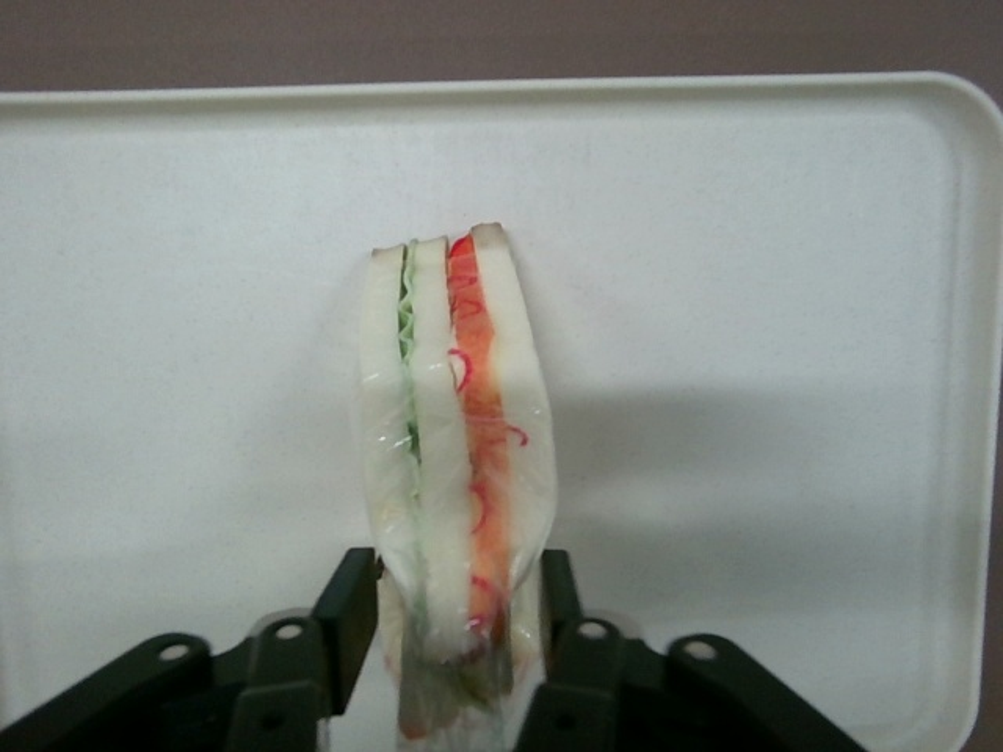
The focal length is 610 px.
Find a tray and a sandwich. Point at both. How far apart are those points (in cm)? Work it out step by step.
Tray: at (784, 235), depth ≈ 21.8 cm
Sandwich: at (456, 455), depth ≈ 15.1 cm
Difference across the image ≈ 13.3 cm
Depth difference = 21.8 - 15.1 = 6.7 cm
Straight-line distance = √(difference across the image² + depth difference²) = √(13.3² + 6.7²) = 14.9 cm
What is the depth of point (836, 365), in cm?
22.4
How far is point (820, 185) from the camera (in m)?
0.22
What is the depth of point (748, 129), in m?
0.21
